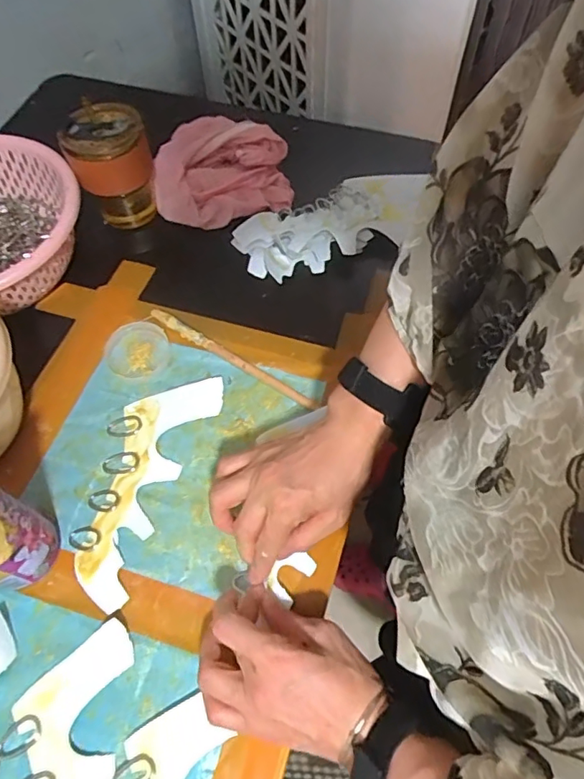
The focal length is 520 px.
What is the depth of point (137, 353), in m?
0.52
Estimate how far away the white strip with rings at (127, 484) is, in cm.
47.3
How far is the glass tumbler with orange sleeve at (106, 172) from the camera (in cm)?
58.2
